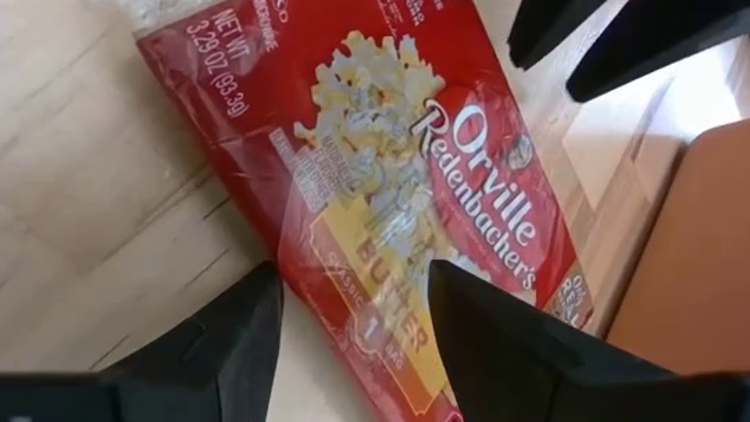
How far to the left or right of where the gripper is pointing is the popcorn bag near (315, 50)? 1.1 centimeters left
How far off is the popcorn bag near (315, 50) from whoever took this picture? 9.8 centimeters
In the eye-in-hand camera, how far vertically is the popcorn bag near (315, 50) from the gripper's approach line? 5.2 centimeters up
